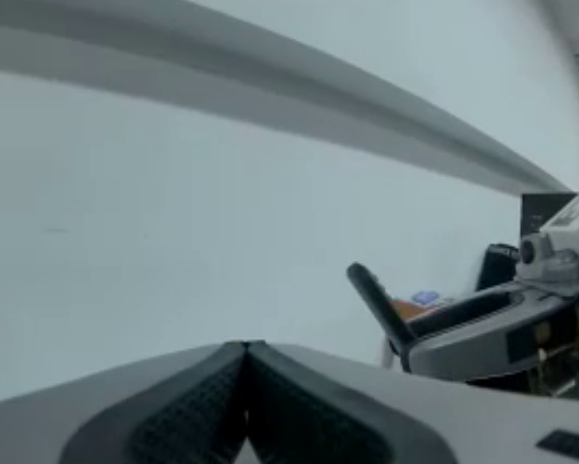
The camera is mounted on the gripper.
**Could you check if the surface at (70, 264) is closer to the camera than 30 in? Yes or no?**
yes

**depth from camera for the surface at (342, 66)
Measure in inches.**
28.5 in

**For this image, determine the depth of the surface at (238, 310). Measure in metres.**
0.778 m

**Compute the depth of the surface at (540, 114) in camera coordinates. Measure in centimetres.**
170.2 cm

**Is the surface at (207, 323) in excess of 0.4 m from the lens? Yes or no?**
yes

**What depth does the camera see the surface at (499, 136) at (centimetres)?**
126.0 cm

